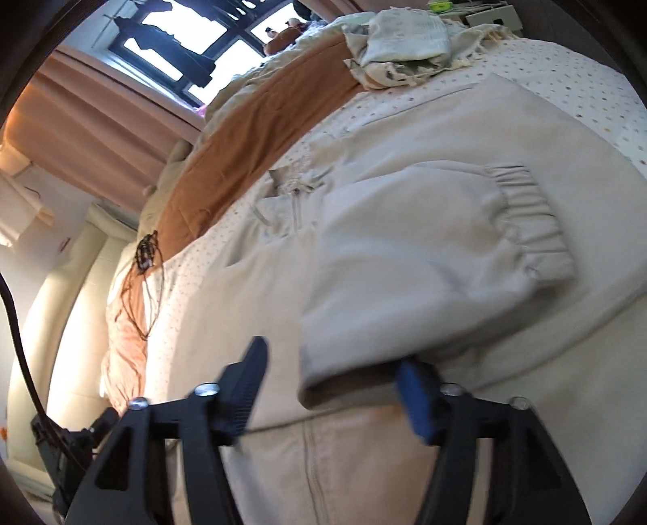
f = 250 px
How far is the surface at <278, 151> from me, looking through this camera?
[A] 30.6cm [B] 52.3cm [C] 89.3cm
B
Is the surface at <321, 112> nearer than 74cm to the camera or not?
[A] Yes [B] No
A
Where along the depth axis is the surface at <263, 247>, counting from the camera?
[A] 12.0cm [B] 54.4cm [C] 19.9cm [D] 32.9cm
D
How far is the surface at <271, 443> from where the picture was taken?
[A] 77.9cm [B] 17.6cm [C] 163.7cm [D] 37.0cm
B
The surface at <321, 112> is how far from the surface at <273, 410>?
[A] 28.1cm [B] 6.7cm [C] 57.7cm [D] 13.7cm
C
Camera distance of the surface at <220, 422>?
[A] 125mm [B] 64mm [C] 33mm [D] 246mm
B
